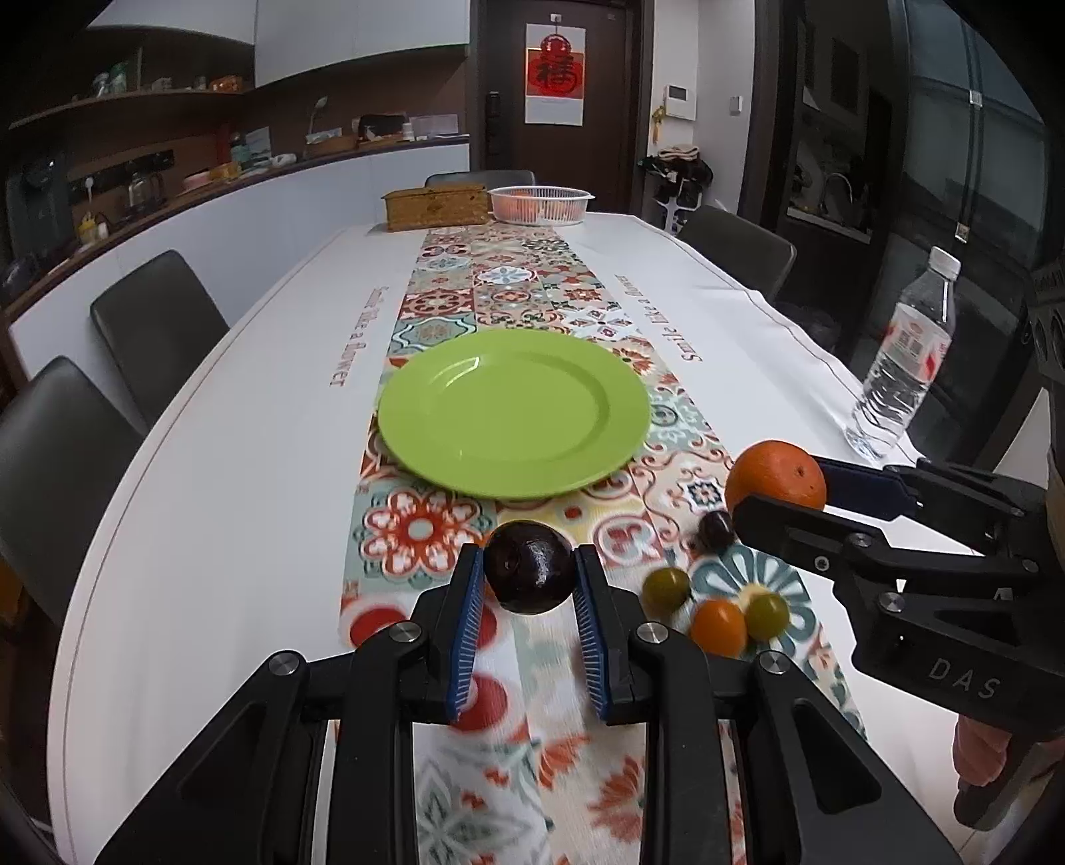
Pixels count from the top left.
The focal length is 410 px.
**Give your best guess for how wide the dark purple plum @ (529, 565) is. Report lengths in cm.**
approximately 3 centimeters

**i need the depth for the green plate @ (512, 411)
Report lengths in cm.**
approximately 34 centimeters

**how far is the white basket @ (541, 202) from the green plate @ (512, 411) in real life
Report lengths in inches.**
approximately 30 inches

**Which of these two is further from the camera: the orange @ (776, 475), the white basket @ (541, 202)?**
the white basket

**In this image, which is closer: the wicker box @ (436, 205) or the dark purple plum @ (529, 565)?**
the dark purple plum

